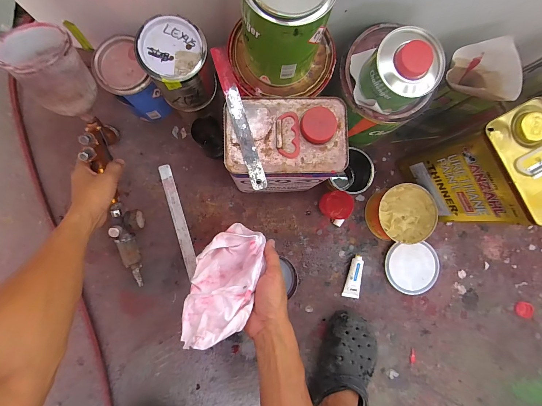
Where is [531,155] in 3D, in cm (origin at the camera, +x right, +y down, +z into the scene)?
(38.5, -7.0, 39.7)

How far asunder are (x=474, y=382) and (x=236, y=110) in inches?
30.42

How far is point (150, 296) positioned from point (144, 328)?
0.227ft

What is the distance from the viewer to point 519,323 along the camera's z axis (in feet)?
2.04

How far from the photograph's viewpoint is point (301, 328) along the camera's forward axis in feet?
1.94

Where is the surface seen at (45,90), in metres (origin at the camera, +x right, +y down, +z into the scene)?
(-0.340, -0.170, 0.406)

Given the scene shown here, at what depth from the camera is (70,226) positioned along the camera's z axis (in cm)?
39.0

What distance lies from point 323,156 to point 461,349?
58.8 cm

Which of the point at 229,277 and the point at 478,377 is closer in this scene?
the point at 229,277

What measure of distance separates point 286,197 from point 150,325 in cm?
40.3

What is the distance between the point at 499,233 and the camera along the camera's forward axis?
648 mm

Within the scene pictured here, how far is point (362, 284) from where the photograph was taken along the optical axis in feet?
1.98

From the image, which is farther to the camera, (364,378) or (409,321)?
(409,321)

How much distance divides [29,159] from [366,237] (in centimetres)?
76.2

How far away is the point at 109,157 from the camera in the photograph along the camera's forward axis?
1.757 feet

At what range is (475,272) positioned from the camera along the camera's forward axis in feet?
2.07

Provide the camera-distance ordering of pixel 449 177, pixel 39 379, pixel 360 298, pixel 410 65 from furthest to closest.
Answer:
pixel 360 298 > pixel 449 177 > pixel 410 65 > pixel 39 379

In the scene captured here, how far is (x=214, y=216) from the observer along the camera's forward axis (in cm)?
59.6

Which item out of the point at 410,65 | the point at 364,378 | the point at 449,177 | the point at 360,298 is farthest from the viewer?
the point at 360,298

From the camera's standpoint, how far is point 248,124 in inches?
14.26

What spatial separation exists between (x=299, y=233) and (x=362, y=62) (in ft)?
1.15

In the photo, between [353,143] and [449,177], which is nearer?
[449,177]

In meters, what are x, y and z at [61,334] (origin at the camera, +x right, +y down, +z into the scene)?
(-0.231, 0.145, 0.297)
